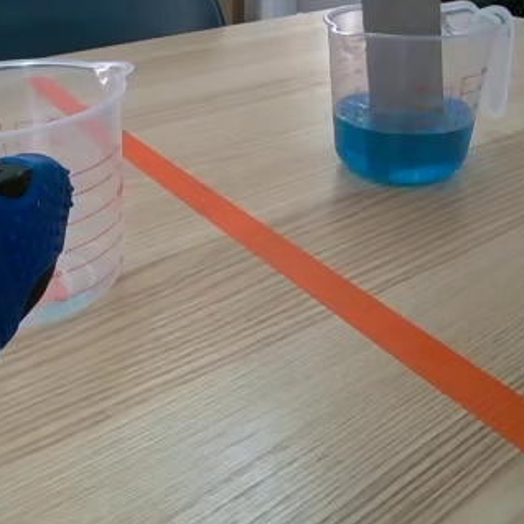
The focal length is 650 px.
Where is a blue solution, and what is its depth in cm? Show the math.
Location: (412, 149)
Endpoints: (337, 137), (468, 144)
Apparent size = √((468 - 337)² + (144 - 137)²) = 131 px
Physical size ≈ 7.2 cm
Depth = focal length × physical size / apparent size = 650 × 7.2 / 131 = 35.7 cm
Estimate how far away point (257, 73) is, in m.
0.573
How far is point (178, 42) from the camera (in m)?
0.679
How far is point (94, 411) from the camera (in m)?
0.213
